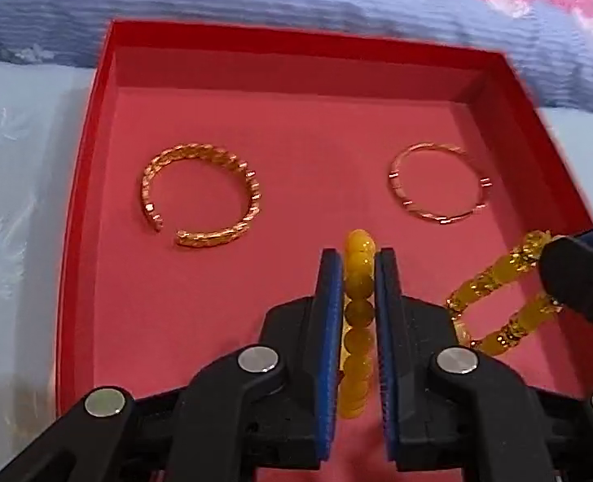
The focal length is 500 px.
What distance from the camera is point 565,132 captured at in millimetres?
324

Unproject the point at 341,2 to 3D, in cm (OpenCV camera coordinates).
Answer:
(2.8, -15.5, 30.0)

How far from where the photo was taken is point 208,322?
0.710ft

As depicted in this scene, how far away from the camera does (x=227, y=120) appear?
0.27 meters

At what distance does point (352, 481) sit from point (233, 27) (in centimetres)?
22.4

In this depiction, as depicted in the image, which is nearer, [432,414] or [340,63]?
[432,414]

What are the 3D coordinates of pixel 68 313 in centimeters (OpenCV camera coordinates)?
(-8.2, 2.9, 16.7)

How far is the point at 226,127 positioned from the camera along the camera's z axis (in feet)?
0.89

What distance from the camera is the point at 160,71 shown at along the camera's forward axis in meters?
0.26

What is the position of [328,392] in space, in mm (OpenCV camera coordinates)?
(5, 26, 82)

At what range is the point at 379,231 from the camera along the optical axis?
25.6cm

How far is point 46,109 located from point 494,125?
10.77 inches

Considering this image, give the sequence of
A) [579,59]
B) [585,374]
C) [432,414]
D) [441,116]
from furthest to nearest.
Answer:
[579,59] > [441,116] > [585,374] > [432,414]

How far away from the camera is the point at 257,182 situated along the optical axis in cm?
25.7

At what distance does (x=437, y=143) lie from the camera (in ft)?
0.95

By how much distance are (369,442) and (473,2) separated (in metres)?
0.31

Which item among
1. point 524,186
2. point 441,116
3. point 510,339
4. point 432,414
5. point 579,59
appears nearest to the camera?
point 432,414

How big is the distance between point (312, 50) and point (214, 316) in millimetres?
152

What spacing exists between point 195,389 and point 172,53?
0.22 m

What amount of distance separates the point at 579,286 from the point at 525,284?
138mm

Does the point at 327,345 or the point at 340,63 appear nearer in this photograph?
the point at 327,345

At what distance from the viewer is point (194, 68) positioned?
265mm

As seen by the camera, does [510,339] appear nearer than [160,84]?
Yes
